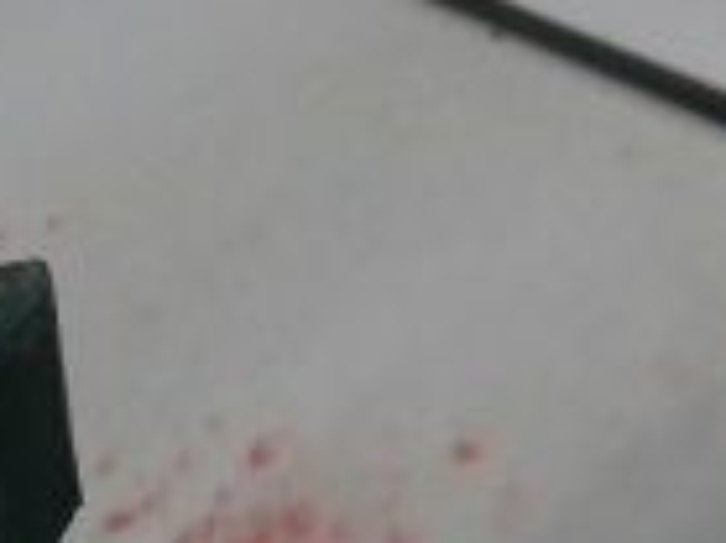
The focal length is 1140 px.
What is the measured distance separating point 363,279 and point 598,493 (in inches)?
2.33

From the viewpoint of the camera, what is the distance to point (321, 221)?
8.20 inches

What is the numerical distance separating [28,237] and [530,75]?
10.2cm

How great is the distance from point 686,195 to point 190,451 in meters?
0.092

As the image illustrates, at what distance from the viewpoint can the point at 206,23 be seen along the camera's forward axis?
10.20 inches

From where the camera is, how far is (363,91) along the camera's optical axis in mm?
230

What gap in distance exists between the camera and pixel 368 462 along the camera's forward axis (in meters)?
0.172

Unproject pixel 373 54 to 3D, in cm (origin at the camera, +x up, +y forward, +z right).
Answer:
(4.3, 23.7, 0.2)

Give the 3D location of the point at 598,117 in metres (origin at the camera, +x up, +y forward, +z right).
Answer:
(0.027, 0.209, 0.043)

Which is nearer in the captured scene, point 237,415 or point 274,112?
point 237,415

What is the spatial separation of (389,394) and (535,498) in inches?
1.21

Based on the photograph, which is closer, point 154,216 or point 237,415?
point 237,415

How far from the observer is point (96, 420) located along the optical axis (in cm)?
19.1

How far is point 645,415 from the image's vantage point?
16.5 centimetres

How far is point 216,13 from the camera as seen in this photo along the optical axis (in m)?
0.260

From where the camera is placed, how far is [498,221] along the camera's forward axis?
0.198m

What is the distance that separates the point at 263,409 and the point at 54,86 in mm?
110

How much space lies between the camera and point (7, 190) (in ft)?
0.777

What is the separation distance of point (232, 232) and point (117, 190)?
30mm

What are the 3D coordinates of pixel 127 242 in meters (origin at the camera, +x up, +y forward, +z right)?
(0.005, 0.218, -0.044)
